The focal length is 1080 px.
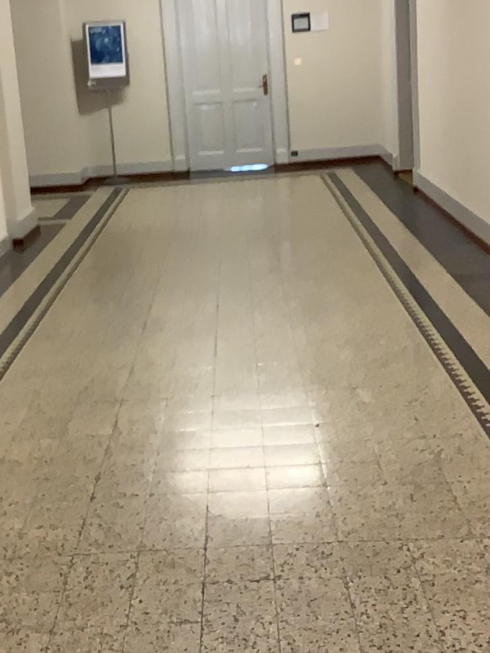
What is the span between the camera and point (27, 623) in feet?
9.70

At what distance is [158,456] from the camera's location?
4036mm

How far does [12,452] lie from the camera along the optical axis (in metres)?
4.16

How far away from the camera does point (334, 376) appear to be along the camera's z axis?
4.83m

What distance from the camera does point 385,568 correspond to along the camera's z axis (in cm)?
317

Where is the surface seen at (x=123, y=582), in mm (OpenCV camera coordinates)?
(-350, 732, 3147)

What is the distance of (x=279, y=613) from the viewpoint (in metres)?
2.96

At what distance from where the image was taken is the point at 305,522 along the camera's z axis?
347 centimetres

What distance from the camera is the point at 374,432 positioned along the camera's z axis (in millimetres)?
4180

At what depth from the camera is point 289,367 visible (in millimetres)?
4987
